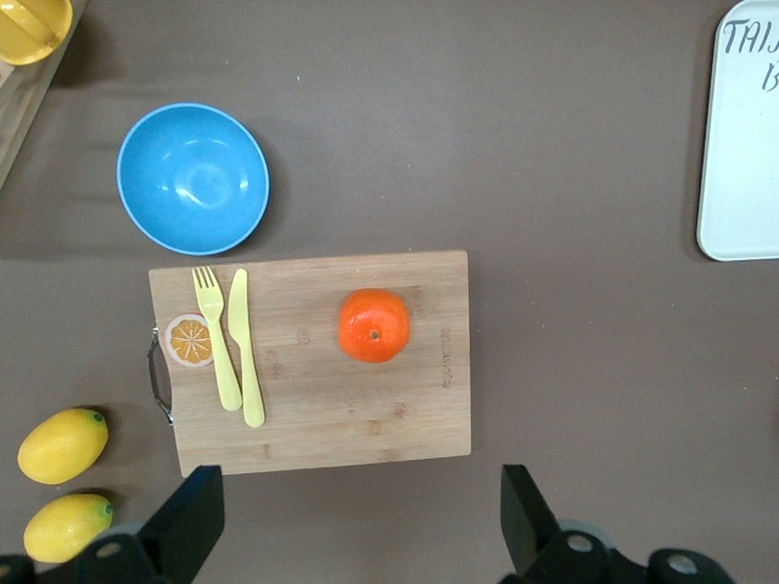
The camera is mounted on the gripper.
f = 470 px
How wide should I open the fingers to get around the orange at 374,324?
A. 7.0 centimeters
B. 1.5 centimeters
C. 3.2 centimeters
A

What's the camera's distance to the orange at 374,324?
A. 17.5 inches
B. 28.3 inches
A

